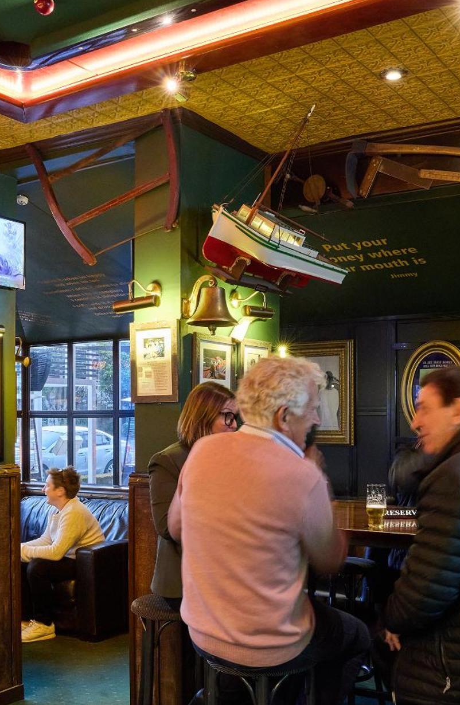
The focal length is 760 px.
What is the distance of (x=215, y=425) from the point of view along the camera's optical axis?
3009mm

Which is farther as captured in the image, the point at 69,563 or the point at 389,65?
the point at 69,563

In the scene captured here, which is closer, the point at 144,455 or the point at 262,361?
the point at 262,361

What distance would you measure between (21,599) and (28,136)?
2.91 m

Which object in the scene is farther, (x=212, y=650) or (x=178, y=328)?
(x=178, y=328)

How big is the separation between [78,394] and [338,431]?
2.78 metres

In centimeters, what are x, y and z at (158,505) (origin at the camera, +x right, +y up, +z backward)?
(-28, -61, -300)

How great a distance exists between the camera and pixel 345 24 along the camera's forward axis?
3.02 meters

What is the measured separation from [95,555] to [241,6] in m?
3.68

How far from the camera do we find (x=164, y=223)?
12.7 ft

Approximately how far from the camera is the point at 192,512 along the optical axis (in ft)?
7.34

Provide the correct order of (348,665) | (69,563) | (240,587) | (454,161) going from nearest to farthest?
1. (240,587)
2. (348,665)
3. (454,161)
4. (69,563)

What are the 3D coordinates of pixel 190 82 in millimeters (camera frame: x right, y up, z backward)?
(-172, 1193, -3516)

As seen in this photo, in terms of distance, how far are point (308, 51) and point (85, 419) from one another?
207 inches

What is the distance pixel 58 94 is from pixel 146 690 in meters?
2.73

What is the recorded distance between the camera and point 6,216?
15.0 ft

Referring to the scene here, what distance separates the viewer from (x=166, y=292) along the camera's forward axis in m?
3.83

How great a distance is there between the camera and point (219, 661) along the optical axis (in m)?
2.26

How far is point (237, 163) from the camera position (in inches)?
172

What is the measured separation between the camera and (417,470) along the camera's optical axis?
9.39ft

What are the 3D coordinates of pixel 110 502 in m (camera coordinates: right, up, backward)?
(-1.02, -1.29, -6.50)

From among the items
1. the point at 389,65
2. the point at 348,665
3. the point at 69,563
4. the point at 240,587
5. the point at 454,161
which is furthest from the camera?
the point at 69,563

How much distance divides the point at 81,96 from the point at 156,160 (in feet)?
1.54
